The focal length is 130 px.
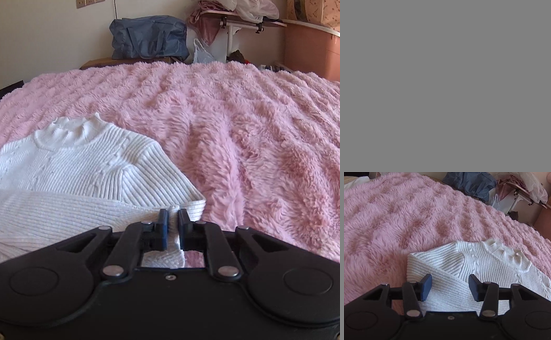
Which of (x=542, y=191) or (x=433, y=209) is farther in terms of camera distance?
(x=542, y=191)

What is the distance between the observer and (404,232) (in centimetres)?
24.3

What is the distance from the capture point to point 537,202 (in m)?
0.968

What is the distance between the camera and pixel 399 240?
22.2 cm

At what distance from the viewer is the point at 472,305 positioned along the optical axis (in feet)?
0.564

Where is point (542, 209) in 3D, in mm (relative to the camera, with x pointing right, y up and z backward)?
(1207, 572, -1232)

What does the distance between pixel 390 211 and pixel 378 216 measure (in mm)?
38

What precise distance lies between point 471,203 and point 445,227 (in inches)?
13.36

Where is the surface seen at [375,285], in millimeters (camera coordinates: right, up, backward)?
(-94, -41, -148)

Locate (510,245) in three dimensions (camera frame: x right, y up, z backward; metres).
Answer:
(0.196, 0.029, -0.370)

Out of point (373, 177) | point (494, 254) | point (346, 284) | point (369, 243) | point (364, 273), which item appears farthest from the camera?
point (373, 177)

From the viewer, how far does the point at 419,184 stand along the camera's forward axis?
1.497 ft

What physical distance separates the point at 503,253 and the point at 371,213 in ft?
1.068

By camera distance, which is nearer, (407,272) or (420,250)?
(407,272)

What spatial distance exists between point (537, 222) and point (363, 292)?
5.868 ft

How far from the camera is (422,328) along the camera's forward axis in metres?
0.052

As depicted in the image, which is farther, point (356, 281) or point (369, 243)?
point (369, 243)

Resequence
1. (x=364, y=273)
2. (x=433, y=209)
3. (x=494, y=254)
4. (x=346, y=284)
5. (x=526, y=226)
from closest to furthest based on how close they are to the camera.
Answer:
(x=346, y=284) < (x=364, y=273) < (x=494, y=254) < (x=433, y=209) < (x=526, y=226)

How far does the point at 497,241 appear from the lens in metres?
0.339

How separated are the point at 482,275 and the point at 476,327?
0.632ft

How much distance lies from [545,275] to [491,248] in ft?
0.676

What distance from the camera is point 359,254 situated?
6.46 inches

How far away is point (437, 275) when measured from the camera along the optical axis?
18.6cm
